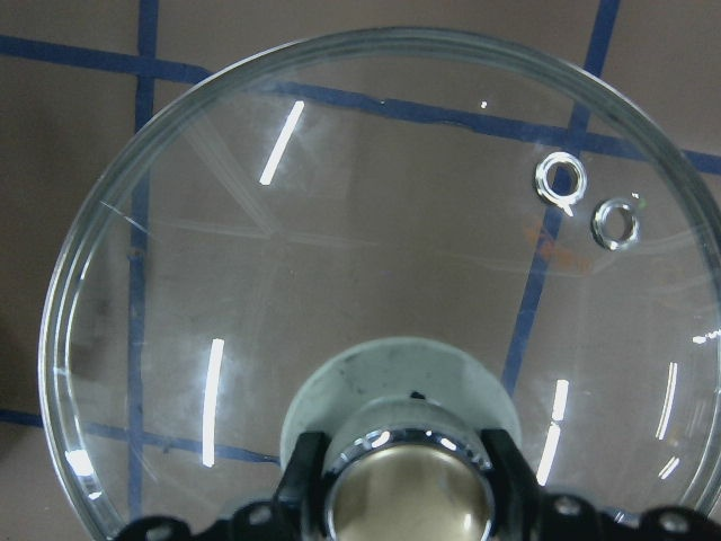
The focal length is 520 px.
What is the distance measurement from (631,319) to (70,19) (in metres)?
0.37

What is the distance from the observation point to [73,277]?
179 millimetres

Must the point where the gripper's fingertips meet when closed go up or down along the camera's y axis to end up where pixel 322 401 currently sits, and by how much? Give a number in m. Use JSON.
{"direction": "up", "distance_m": 0.019}

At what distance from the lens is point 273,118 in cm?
29.7

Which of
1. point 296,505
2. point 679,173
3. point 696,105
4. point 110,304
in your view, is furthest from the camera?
point 110,304

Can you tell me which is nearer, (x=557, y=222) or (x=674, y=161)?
(x=674, y=161)

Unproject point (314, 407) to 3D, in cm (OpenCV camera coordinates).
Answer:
(-1.4, 4.0, 15.4)

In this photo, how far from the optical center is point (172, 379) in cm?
33.2

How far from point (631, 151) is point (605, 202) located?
0.101 feet

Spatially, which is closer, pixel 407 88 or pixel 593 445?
pixel 407 88

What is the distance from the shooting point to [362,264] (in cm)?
31.3

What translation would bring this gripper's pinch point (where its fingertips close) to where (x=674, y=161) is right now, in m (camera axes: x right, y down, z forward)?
(0.101, -0.097, 0.029)

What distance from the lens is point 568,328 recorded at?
0.32 metres

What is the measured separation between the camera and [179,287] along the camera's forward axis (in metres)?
0.32

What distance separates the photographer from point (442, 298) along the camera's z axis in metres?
0.32

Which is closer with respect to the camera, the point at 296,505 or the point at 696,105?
the point at 296,505

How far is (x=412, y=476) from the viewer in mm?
127

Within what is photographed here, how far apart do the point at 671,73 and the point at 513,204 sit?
10.7 centimetres

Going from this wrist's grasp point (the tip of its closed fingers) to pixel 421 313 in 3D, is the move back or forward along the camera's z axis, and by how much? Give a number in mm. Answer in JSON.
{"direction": "forward", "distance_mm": 160}

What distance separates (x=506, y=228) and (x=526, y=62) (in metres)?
0.14

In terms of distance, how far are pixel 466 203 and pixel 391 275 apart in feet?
0.20

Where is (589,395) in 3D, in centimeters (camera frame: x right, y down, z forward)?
(14.7, 8.1, 33.9)

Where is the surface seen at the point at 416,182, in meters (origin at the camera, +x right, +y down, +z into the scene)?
(0.030, -0.050, 0.298)

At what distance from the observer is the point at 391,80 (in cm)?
28.4

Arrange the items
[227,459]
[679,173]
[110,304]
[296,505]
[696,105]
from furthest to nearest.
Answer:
[227,459], [110,304], [696,105], [679,173], [296,505]

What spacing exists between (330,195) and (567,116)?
0.454ft

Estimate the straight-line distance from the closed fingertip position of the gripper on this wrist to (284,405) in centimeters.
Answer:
19.5
